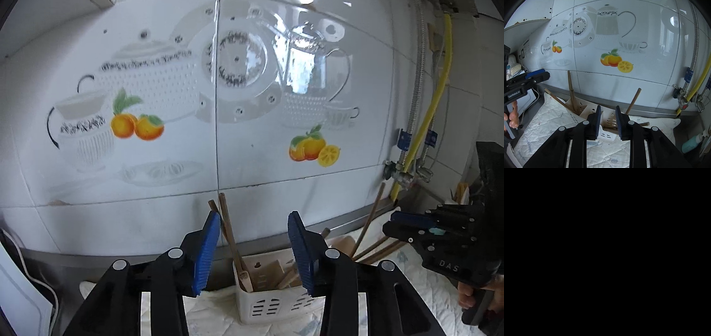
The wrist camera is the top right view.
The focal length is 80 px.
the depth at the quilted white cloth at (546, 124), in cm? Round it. Roughly 29 centimetres.
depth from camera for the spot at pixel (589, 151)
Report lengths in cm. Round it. 23 centimetres from the camera.
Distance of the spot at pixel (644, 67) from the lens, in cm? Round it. About 21 centimetres.
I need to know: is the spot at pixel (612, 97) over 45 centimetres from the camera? no
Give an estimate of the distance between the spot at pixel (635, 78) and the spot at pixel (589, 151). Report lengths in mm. I'd say 314 millimetres.
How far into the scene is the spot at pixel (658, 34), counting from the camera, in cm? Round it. 14 centimetres or so.
